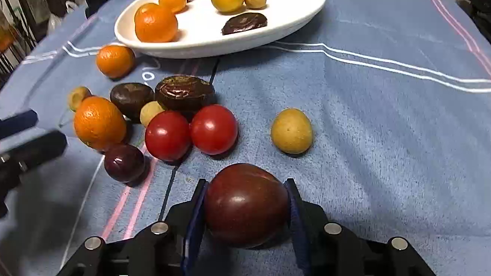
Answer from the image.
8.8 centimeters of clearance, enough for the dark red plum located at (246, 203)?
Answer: yes
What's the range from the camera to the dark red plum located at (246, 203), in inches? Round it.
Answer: Roughly 4 inches.
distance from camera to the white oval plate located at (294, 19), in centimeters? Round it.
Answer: Its depth is about 17 centimeters.
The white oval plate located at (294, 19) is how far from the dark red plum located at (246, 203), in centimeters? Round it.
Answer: Roughly 15 centimeters.
